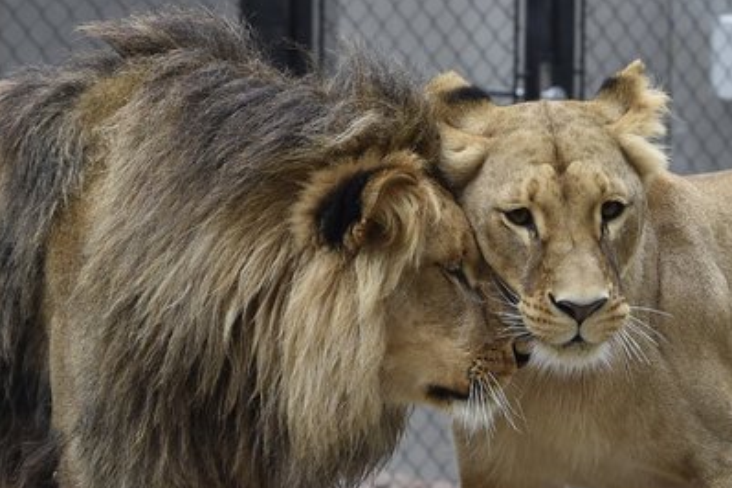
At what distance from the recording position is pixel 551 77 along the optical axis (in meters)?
17.5

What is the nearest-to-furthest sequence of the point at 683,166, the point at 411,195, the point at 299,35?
the point at 411,195, the point at 299,35, the point at 683,166

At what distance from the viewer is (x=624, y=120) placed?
30.8 ft

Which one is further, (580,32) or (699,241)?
(580,32)

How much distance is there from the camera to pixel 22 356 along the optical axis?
10016mm

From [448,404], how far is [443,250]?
0.33m

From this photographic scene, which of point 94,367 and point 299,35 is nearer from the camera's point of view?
point 94,367

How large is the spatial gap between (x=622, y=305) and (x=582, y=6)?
9154mm

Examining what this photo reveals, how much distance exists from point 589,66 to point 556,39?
1864 mm

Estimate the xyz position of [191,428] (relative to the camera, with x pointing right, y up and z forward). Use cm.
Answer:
(-31, -33, 926)

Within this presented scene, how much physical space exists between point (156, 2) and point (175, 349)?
11812 mm

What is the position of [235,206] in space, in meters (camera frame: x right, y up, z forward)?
(-0.23, 0.07, 8.96)

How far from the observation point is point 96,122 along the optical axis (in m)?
9.85

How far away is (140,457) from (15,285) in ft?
2.29

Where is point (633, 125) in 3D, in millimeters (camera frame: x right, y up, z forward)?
(487, 215, 9381)

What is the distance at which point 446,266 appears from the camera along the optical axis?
8799mm

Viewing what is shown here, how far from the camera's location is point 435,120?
9103 millimetres

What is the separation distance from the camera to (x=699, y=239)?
33.5 feet

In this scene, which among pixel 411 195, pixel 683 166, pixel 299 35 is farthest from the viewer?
pixel 683 166

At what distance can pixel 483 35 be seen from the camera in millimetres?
18773

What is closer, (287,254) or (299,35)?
(287,254)

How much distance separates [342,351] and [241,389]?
1.61 feet

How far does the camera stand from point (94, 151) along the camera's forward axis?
9.79 m
